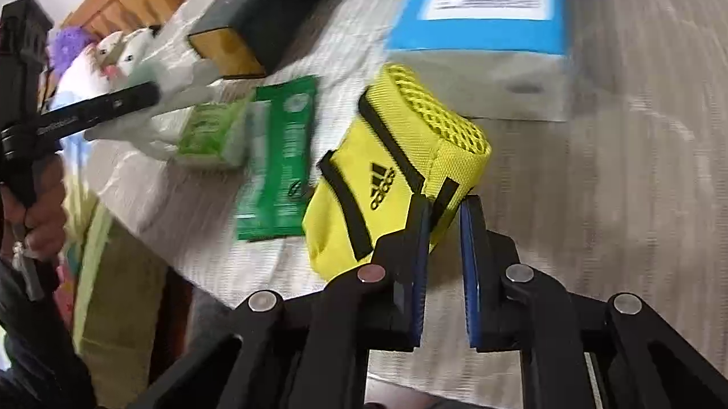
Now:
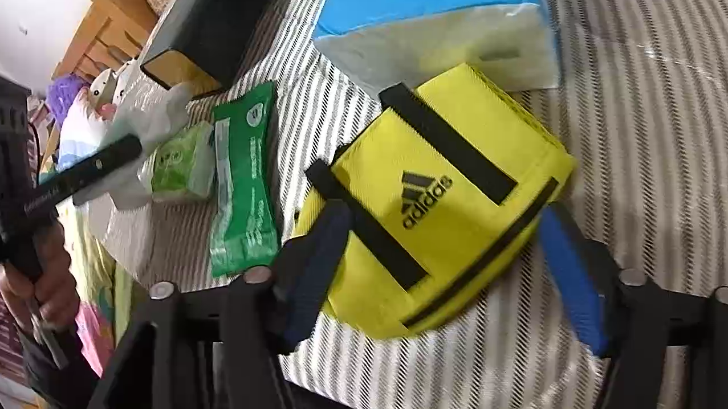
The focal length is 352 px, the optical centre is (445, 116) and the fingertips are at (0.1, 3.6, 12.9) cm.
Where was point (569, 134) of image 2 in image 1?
[567, 160]
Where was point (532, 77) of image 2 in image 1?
[547, 111]
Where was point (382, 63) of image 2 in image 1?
[437, 79]
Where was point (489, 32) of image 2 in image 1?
[524, 72]
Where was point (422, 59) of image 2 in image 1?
[468, 82]
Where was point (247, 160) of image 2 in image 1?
[281, 140]
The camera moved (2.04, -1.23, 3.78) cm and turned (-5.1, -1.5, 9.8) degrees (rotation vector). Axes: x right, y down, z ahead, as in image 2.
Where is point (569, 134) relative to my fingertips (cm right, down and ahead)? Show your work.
In image 1: (567, 160)
Lens distortion: small
Corrected for the turn = (567, 160) rotated by (5.1, 1.5, -9.8) degrees = (580, 107)
Disparity in y = 107 - 134 = -27 px
Pixels from centre = 107 - 116 = -9 px
Depth = (focal length * move down - pixels from centre * move ahead) / disparity = (352 * (-1.23) - (-9) * 3.78) / (-27) = (-432.96 - (-34.02)) / (-27) = -398.94 / (-27) = 14.8 cm
Right of the camera: about 5.5 cm
Down from the camera: about 0.8 cm
Offset = (right, down, depth) - fingertips = (5.5, 0.8, 14.8) - (0.1, 3.6, 12.9) = (5.4, -2.8, 1.9) cm
Between the fingers? no
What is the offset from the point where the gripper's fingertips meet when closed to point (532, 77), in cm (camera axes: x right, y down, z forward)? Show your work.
In image 1: (547, 111)
Lens distortion: small
Corrected for the turn = (547, 111) rotated by (5.1, 1.5, -9.8) degrees = (553, 61)
Disparity in x = 553 - 532 = 21 px
Pixels from centre = 553 - 445 = 108 px
Depth = (focal length * move right - pixels from centre * move ahead) / disparity = (352 * 2.04 - 108 * 3.78) / 21 = (718.08 - 408.24) / 21 = 309.84 / 21 = 14.8 cm
Right of the camera: about 3.8 cm
Down from the camera: about -1.7 cm
Offset = (right, down, depth) - fingertips = (3.8, -1.7, 14.8) - (0.1, 3.6, 12.9) = (3.7, -5.3, 1.9) cm
Between the fingers? no
